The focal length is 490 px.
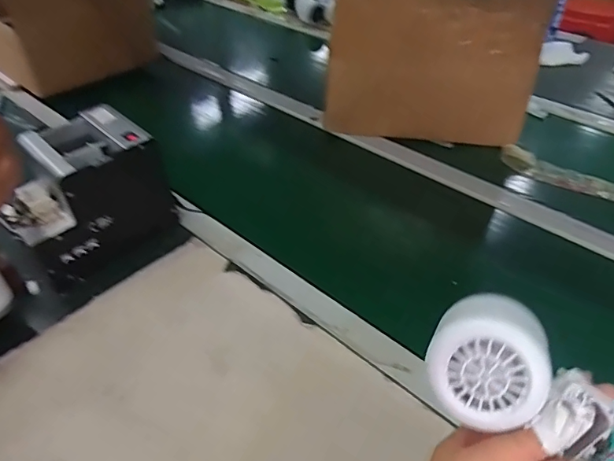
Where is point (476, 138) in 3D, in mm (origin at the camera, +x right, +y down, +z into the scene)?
(289, -157, 835)

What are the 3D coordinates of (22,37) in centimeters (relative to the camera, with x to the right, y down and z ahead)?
(-53.3, -36.1, 93.8)

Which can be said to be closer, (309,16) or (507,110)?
(507,110)

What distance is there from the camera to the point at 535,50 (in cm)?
74.1

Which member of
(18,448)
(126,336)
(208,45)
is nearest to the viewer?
(18,448)

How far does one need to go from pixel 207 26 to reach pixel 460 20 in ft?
3.449

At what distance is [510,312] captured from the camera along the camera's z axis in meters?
0.263

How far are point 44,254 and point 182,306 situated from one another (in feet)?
0.667

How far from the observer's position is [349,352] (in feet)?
1.730

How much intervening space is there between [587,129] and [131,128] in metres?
0.785

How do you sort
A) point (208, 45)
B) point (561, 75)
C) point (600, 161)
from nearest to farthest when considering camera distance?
point (600, 161) < point (561, 75) < point (208, 45)

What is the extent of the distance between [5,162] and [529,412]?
52.0cm

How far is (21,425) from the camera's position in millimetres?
463

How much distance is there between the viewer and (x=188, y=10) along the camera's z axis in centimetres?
150.4

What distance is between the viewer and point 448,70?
2.562ft

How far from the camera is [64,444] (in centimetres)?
45.2

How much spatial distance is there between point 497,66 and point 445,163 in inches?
7.20

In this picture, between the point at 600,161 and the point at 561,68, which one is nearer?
the point at 600,161

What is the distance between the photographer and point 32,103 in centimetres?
104.9

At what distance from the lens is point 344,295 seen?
1057 millimetres

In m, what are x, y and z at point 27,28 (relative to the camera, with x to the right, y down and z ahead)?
(-0.525, -0.380, 0.944)

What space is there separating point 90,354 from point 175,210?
224mm

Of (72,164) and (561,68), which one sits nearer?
(72,164)
